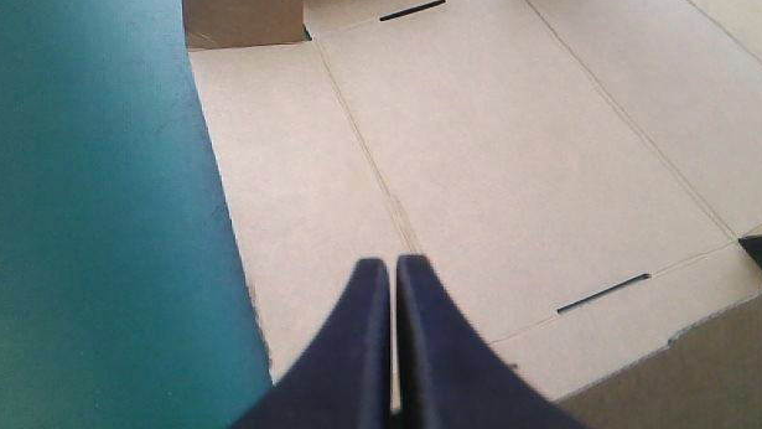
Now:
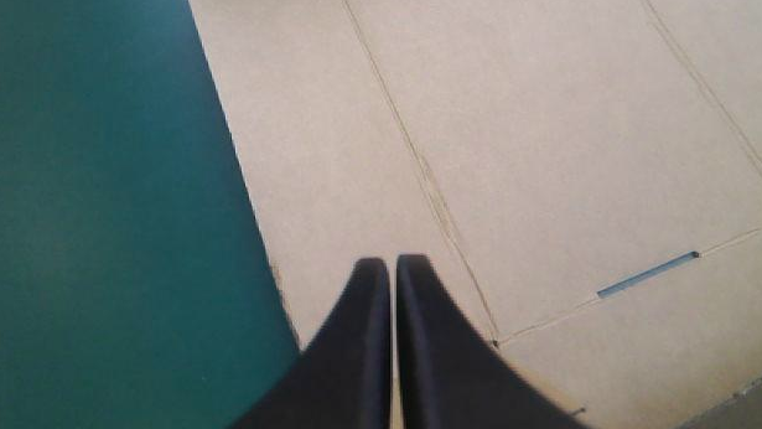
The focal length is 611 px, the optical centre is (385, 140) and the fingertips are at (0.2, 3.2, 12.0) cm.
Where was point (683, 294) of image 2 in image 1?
[637, 310]
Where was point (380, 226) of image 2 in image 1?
[353, 253]
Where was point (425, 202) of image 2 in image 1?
[396, 233]
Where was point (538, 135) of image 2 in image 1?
[499, 178]
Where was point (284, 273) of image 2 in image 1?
[260, 292]
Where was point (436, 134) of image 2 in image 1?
[408, 177]
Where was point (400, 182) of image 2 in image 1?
[373, 217]
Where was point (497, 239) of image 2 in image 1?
[462, 265]
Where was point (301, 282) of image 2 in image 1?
[276, 300]
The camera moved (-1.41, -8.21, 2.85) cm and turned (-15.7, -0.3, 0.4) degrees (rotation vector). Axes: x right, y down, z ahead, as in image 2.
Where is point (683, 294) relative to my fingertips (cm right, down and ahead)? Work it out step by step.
Match in image 1: (637, 310)
Lens distortion: small
Corrected for the turn = (637, 310) rotated by (15.7, 0.3, -0.4) degrees = (632, 137)
Disparity in y = 137 - 294 = -157 px
Pixels from centre = 137 - 140 = -3 px
Depth = (focal length · move down - pixels from centre · move ahead) / disparity = (611 · (-8.21) - (-3) · 2.85) / (-157) = (-5016.31 - (-8.55)) / (-157) = -5007.76 / (-157) = 31.9 cm
Right of the camera ≈ 15.4 cm
Down from the camera ≈ 7.9 cm
Offset = (right, down, depth) - fingertips = (15.4, 7.9, 31.9) - (0.2, 3.2, 12.0) = (15.2, 4.7, 19.9) cm
Would closing now pinch that exact spot? no
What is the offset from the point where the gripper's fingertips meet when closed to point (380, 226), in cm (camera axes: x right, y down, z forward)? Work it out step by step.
Match in image 1: (353, 253)
Lens distortion: small
Corrected for the turn = (353, 253) rotated by (15.7, 0.3, -0.4) degrees = (357, 84)
Disparity in y = 84 - 226 = -142 px
Pixels from centre = 84 - 140 = -56 px
Depth = (focal length · move down - pixels from centre · move ahead) / disparity = (611 · (-8.21) - (-56) · 2.85) / (-142) = (-5016.31 - (-159.6)) / (-142) = -4856.71 / (-142) = 34.2 cm
Right of the camera = (x - centre x) · depth / focal length = (380 - 385) · 34.2 / 611 = -0.3 cm
Down from the camera = (y - centre y) · depth / focal length = (226 - 140) · 34.2 / 611 = 4.8 cm
Offset = (right, down, depth) - fingertips = (-0.3, 4.8, 34.2) - (0.2, 3.2, 12.0) = (-0.5, 1.6, 22.2) cm
Would closing now pinch that exact spot? no
